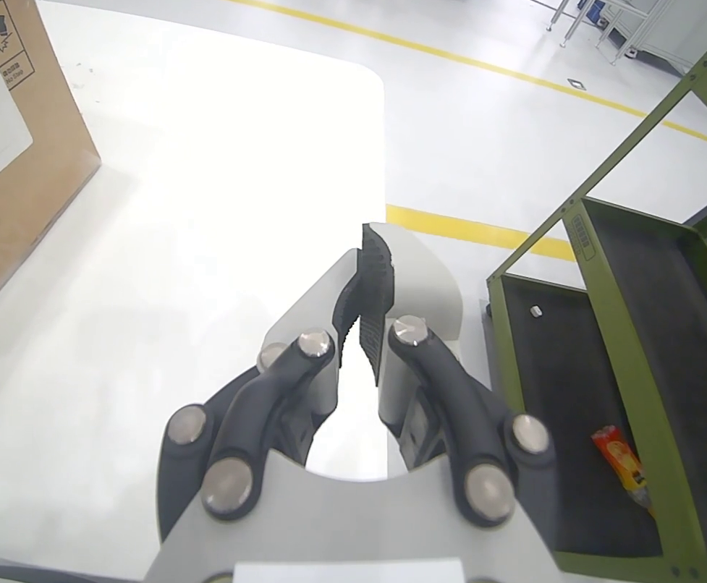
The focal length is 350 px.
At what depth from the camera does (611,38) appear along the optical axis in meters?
2.98

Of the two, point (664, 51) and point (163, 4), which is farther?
point (664, 51)

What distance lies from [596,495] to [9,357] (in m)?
1.04

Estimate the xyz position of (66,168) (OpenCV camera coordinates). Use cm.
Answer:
(-23.7, -9.9, 27.2)

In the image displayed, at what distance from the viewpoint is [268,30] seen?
170.9 centimetres

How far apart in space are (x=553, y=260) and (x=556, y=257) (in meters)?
0.02

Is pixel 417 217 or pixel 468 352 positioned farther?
pixel 417 217

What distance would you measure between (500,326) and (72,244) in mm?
917

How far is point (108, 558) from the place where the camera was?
197 mm

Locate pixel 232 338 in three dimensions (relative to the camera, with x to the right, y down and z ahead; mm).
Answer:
(-94, 36, 270)

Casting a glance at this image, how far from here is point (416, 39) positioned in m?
2.03

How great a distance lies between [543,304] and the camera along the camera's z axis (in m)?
1.01

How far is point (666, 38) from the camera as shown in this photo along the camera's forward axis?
265.0cm

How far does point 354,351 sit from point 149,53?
46.1 centimetres

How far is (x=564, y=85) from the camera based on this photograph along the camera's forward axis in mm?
2177

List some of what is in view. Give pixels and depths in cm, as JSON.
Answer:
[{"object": "green cart", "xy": [641, 315], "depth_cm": 64.1}, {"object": "small packet", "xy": [621, 460], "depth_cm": 79.1}]

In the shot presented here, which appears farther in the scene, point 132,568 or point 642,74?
point 642,74

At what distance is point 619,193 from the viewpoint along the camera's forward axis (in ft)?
5.40
